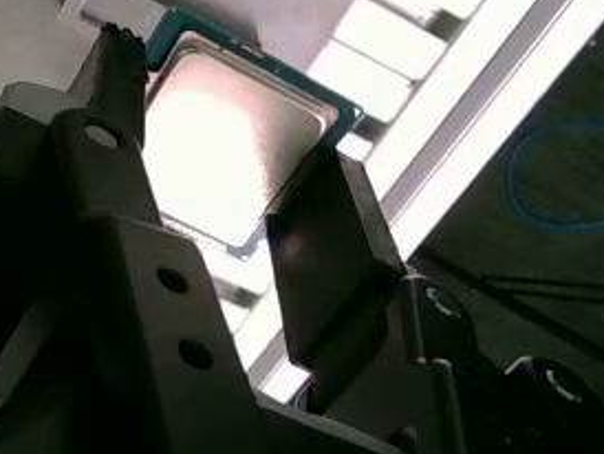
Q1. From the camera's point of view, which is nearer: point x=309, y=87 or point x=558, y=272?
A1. In the comparison between point x=309, y=87 and point x=558, y=272, the closer to the camera is point x=309, y=87.

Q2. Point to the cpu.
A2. x=232, y=111

